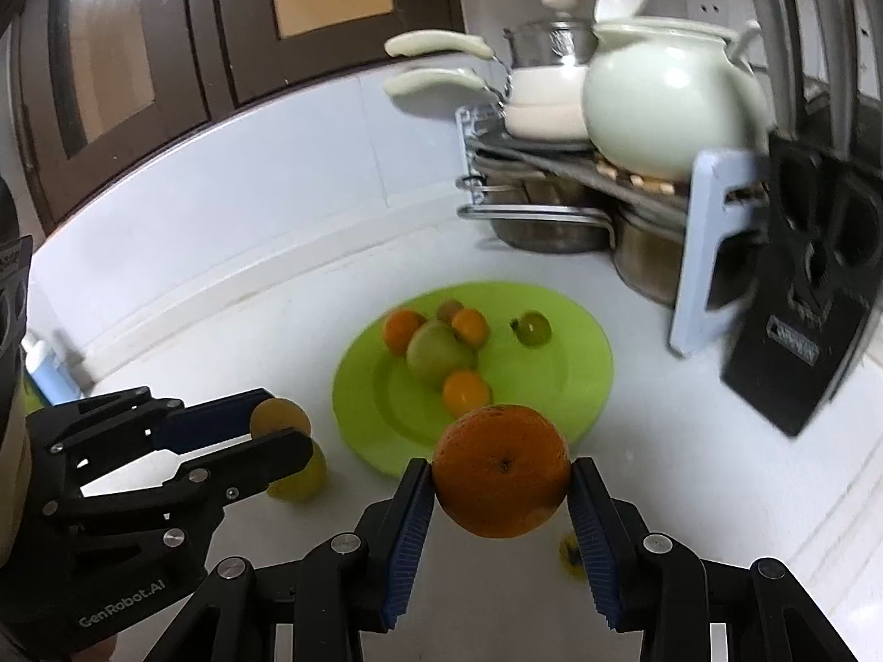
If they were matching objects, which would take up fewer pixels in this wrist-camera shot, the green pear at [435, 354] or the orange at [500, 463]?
the green pear
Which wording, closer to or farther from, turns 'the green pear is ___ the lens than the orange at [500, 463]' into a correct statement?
farther from
